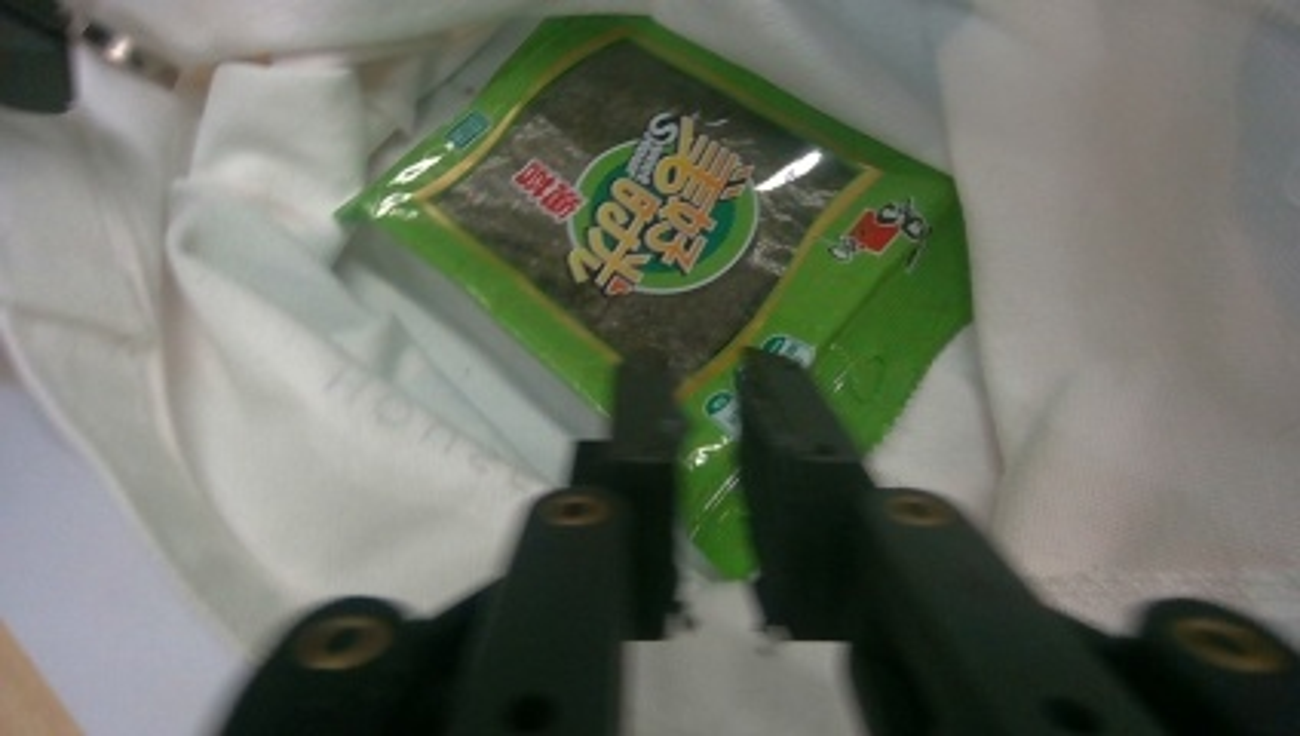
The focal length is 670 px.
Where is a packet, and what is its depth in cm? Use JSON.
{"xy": [657, 213], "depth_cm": 17.7}
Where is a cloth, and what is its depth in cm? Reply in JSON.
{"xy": [326, 437], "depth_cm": 14.4}
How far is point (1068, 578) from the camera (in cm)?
12.2
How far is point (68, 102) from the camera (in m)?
0.142
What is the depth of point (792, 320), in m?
0.158
